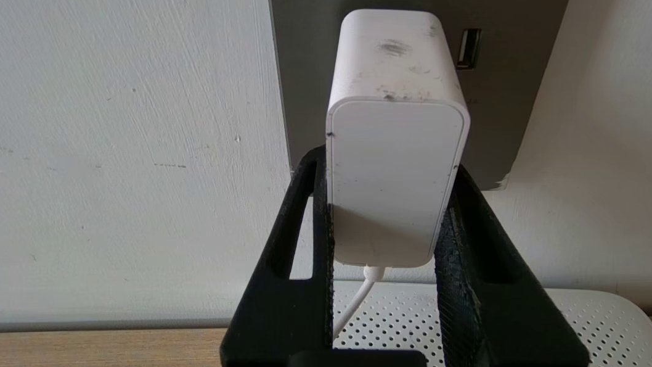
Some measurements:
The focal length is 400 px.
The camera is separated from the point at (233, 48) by 0.143 meters.
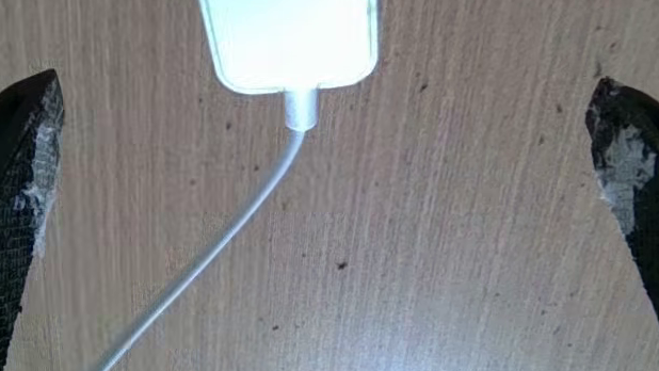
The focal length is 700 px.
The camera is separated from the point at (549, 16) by 0.161 meters.
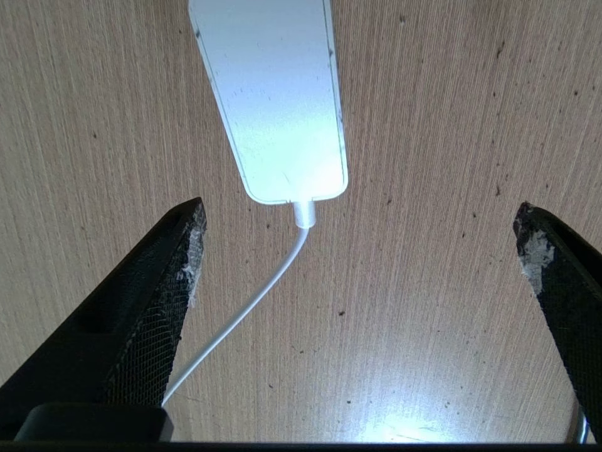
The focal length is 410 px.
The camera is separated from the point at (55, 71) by 0.146 meters.
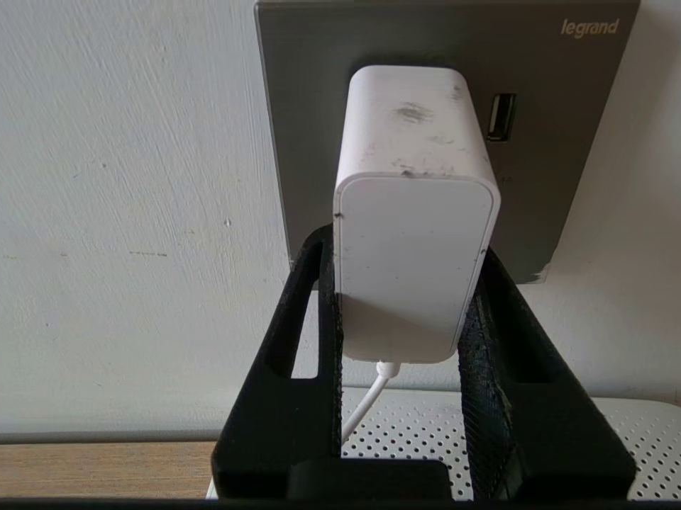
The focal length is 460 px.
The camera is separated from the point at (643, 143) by 0.144 meters.
